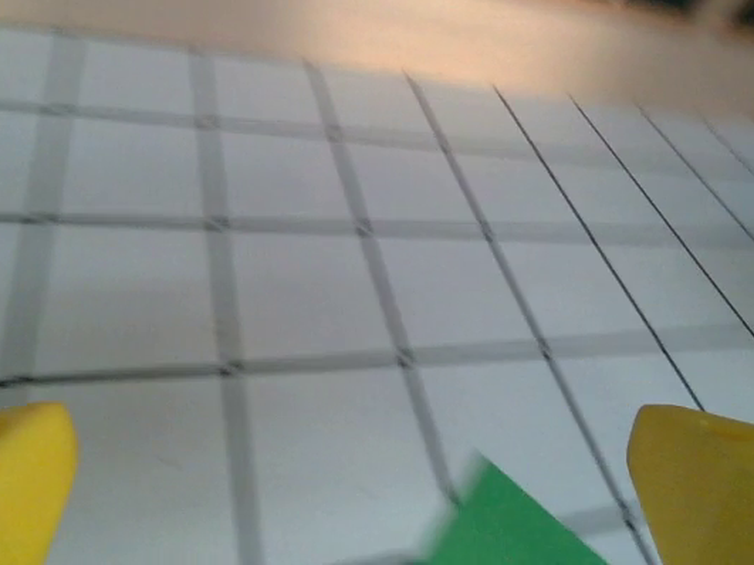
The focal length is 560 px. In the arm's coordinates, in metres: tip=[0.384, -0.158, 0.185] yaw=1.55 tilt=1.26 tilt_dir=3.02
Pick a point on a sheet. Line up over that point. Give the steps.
Sheet: pixel (510, 531)
Where the gripper would land: below the picture
Gap right in the picture ≈ 0.137 m
Gap up in the picture ≈ 0.047 m
Picture right, in the arm's axes = (cos(yaw), sin(yaw)) = (cos(1.55), sin(1.55)) = (0.021, 1.000)
Picture up, in the arm's axes = (-sin(yaw), cos(yaw)) = (-1.000, 0.021)
Move = gap right * picture right + gap up * picture up = 0.137 * (0.021, 1.000) + 0.047 * (-1.000, 0.021) = (-0.044, 0.138) m
Goal = tip + move = (0.384, -0.158) + (-0.044, 0.138) = (0.340, -0.020) m
Length of the move = sqrt((-0.044)^2 + 0.138^2) = 0.145 m
Lined up to begin with (within 0.02 m)? 0.145 >= 0.02, so no
